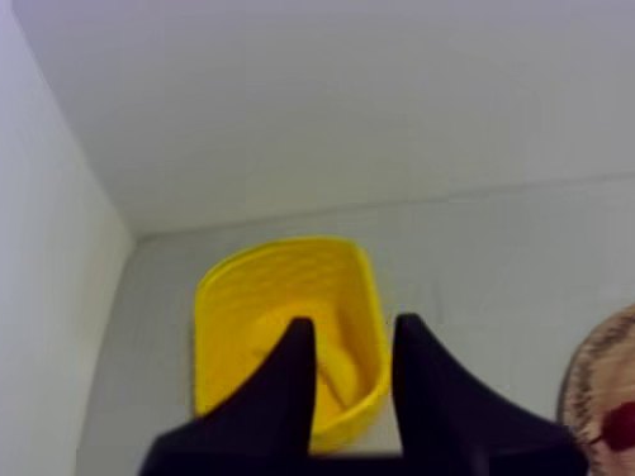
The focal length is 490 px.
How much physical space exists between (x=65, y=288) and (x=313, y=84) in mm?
443

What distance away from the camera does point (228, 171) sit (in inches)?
28.47

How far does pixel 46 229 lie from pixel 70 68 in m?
0.228

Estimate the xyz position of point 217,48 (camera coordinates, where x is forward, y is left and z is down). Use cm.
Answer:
(59.0, 13.1, -24.3)

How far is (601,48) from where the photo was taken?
1.794ft

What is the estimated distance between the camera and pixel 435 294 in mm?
632

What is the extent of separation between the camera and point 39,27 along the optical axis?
0.554m

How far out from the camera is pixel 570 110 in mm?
619

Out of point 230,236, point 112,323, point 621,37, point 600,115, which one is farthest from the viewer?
point 230,236

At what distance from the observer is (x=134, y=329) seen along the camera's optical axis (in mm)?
688

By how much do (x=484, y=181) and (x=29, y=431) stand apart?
0.727m

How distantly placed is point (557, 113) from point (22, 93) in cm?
74.8

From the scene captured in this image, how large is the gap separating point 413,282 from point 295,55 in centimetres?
33.9

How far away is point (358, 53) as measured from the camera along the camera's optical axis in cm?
59.1

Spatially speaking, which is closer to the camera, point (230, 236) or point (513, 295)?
point (513, 295)

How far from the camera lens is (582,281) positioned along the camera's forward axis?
0.589 m

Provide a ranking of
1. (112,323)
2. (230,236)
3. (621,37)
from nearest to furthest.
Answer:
1. (621,37)
2. (112,323)
3. (230,236)

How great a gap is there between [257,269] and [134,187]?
293 mm

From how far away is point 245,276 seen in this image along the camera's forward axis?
59.0 centimetres

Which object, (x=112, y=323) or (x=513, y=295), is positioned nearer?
(x=513, y=295)

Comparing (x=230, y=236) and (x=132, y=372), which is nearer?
(x=132, y=372)

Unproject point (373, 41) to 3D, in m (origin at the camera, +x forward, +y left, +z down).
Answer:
(0.576, -0.067, -0.247)

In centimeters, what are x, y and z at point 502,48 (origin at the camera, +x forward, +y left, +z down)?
(56.9, -23.7, -24.7)
